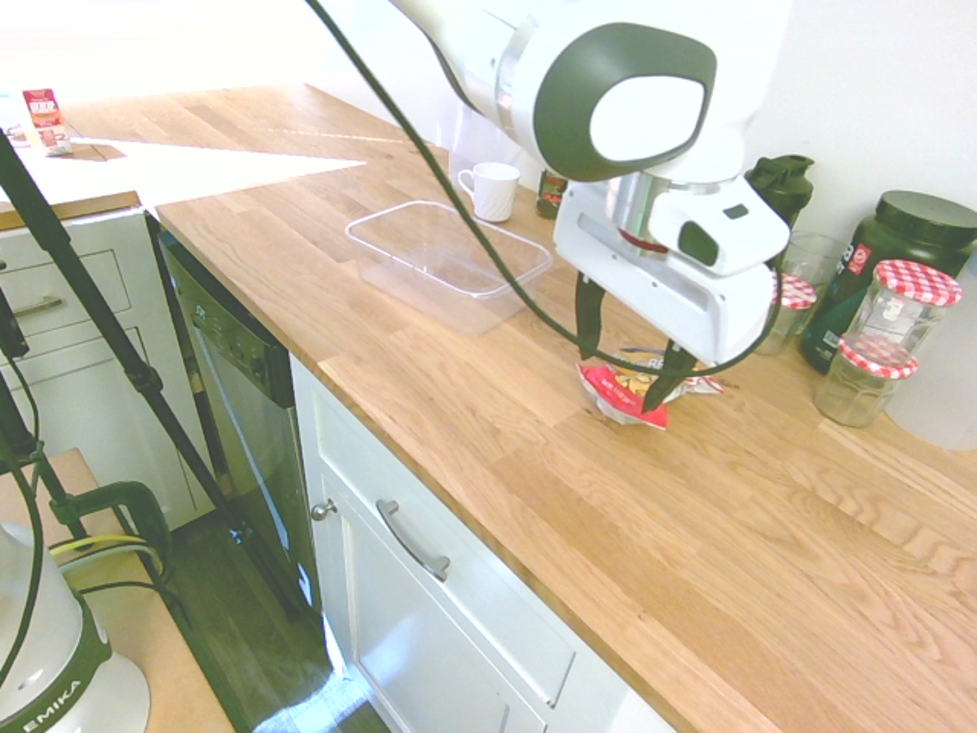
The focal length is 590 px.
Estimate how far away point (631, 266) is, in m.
0.48
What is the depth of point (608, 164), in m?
0.33
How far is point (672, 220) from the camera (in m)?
0.40
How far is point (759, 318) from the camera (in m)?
0.42
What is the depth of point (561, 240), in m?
0.54
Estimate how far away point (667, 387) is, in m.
0.51
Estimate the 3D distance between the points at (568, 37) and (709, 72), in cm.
7.9
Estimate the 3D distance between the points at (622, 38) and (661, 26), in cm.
2.8
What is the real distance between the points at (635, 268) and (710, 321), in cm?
7.7
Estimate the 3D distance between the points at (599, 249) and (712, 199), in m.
0.12
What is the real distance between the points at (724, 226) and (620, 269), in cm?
11.0
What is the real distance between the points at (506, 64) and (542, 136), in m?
0.06
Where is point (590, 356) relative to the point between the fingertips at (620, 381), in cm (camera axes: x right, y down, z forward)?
-2.6, -2.4, 1.9
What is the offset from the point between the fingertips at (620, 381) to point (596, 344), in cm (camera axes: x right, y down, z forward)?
-2.1, -3.6, 1.3
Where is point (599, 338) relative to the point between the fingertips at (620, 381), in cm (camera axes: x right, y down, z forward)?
-1.9, -4.1, 0.9
